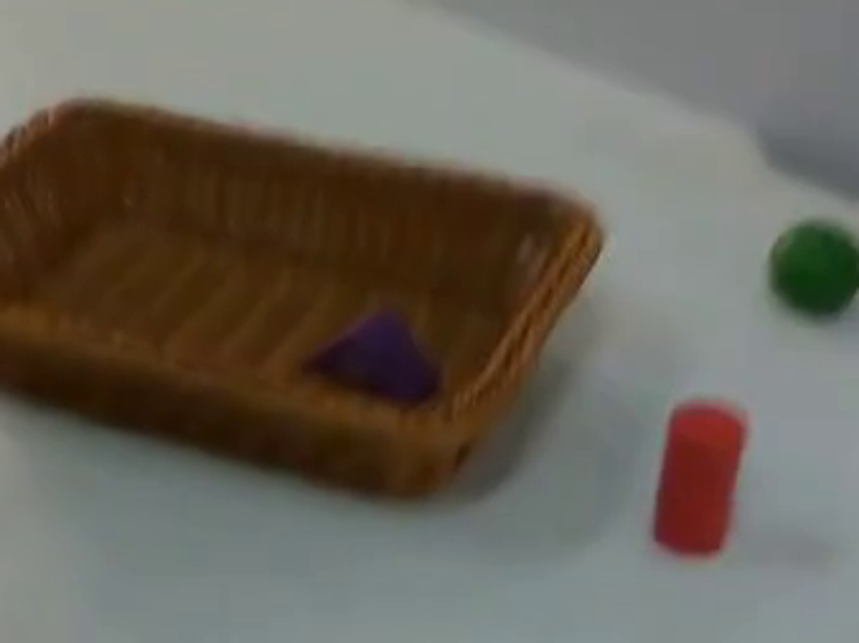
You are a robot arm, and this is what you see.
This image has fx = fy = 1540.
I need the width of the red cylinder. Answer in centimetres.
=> ~2.8 centimeters.
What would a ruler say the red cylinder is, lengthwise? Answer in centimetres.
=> ~6.2 centimeters.
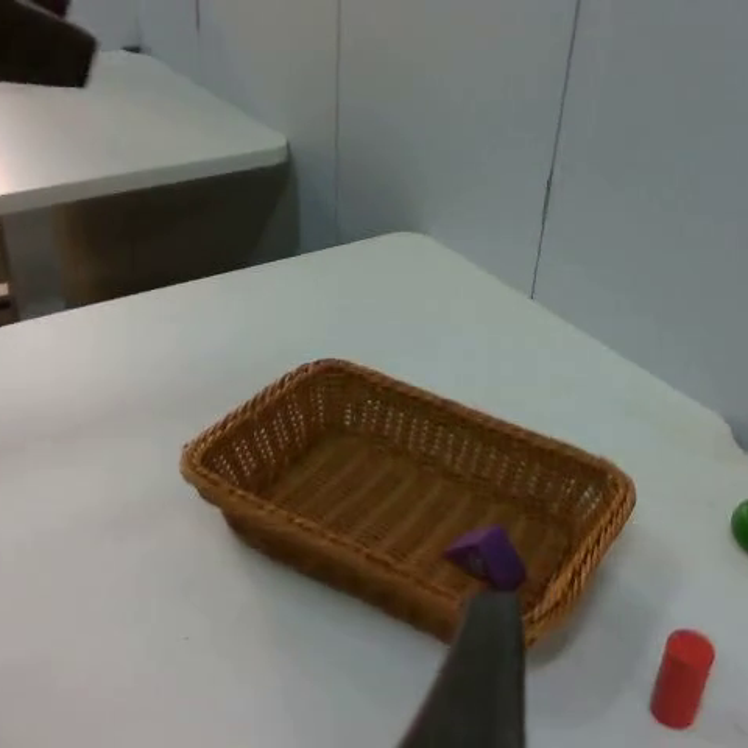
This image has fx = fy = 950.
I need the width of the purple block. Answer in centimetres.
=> ~3.7 centimeters.
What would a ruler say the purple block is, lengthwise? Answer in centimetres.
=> ~5.5 centimeters.
